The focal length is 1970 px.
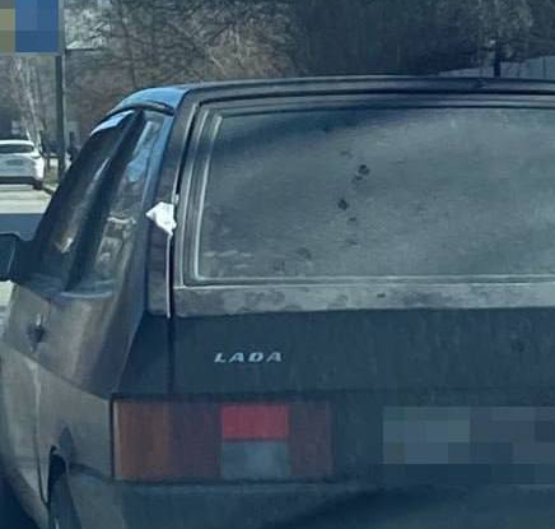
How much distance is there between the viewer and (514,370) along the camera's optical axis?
14.0 ft

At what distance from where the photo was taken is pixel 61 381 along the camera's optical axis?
4968mm

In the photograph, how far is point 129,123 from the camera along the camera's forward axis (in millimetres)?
5650

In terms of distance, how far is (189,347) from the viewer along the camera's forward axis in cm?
428

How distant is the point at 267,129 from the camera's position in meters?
4.92

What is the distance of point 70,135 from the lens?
6215 centimetres

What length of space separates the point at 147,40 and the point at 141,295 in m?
31.1

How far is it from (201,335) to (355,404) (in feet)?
1.20

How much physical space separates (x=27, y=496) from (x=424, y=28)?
739 inches

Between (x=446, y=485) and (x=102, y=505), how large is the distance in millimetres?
774

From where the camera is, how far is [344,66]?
2565cm

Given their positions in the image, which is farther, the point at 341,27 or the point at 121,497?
the point at 341,27

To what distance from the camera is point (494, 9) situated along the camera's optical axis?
2381 cm

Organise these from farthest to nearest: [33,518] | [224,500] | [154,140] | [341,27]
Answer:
[341,27]
[33,518]
[154,140]
[224,500]

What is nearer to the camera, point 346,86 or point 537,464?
point 537,464

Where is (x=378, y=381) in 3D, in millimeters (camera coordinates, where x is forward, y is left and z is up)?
(4266, -219, -254)

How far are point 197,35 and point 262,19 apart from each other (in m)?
5.78

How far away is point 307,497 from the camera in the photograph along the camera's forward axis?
4.25 m

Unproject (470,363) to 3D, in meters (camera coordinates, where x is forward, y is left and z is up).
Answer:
(4.27, -0.42, -0.22)

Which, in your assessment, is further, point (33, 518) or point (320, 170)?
point (33, 518)

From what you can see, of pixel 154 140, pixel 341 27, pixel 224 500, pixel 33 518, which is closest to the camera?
pixel 224 500

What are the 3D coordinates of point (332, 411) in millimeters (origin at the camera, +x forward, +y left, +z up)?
(4270, -120, -317)

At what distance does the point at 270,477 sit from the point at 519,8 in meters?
19.8
